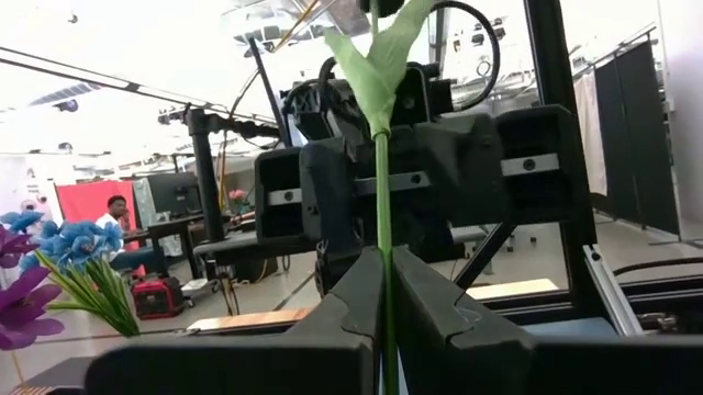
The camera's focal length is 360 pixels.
checking depth order, the spot at pixel 163,55 or the spot at pixel 491,203 nearer the camera?
the spot at pixel 491,203

How far from the camera would you say the spot at pixel 42,59 is? Use feet.
9.3ft

Give the depth of the spot at pixel 279,93 relative to the camera. Use feet.
3.2ft

If I'm looking through this camera, how far away is the spot at pixel 614,216? Use feet.
12.1ft

i need the depth for the spot at pixel 214,49
Use feet.
11.4ft

Next, the distance between the spot at pixel 42,59 and the spot at pixel 136,49. Use feet.
2.3ft

